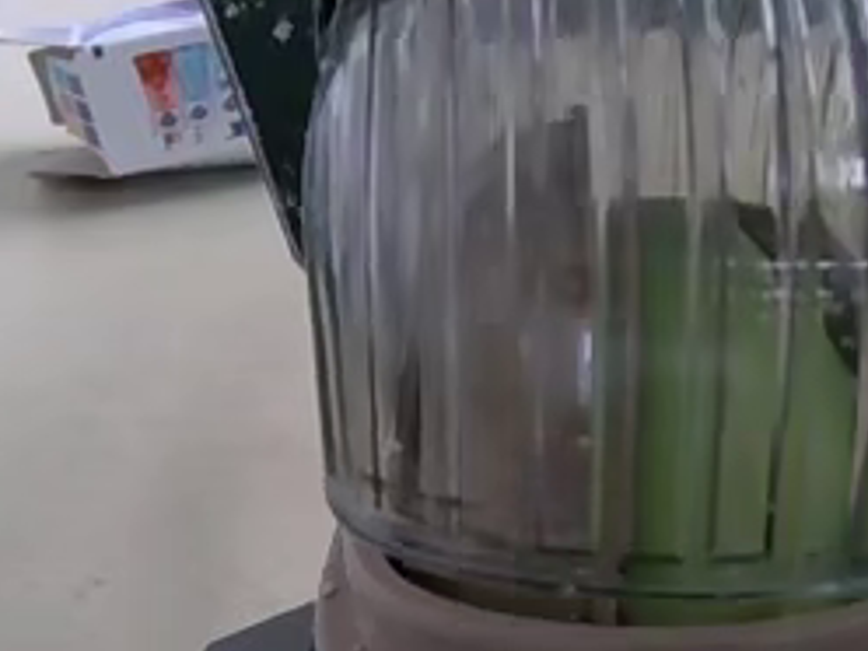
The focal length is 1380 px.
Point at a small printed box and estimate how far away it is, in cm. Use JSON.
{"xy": [138, 85], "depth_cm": 33.7}
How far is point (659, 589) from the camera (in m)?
0.064
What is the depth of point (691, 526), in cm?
6.3
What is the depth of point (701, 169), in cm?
6.1
